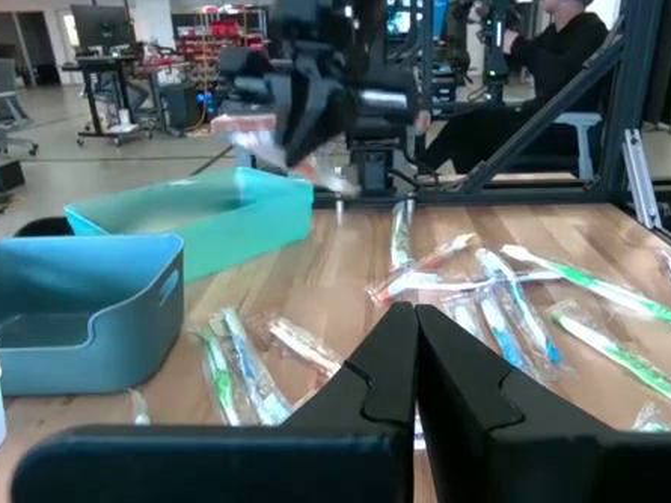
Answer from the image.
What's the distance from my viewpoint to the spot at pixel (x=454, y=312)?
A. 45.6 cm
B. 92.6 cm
A.
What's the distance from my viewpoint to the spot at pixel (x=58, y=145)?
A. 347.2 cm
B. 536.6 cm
B.
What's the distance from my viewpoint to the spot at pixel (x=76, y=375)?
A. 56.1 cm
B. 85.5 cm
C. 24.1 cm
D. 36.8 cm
D.
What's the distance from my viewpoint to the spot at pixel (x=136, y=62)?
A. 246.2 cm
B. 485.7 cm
B.
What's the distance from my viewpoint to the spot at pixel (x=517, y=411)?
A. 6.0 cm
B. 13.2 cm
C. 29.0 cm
A.
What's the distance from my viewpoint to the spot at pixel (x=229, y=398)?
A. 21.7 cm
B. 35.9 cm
B.
